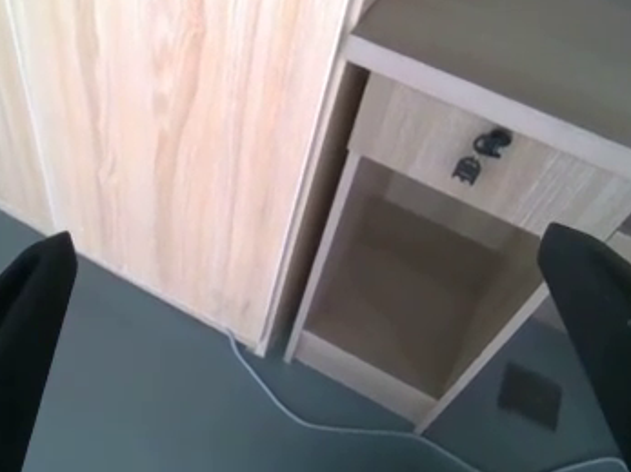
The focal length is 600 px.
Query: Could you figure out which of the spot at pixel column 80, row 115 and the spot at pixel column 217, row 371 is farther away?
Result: the spot at pixel column 217, row 371
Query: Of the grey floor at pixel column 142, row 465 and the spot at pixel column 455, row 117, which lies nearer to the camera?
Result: the spot at pixel column 455, row 117
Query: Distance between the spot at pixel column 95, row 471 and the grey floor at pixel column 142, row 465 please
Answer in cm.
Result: 7.5 centimeters
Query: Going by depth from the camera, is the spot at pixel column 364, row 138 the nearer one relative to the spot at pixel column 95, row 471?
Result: yes
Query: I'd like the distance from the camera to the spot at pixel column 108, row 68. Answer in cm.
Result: 76.4 centimeters
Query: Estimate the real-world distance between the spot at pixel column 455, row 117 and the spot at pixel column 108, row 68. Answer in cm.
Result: 43.4 centimeters
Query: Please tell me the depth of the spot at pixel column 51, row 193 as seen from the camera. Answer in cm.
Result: 99.4 centimeters
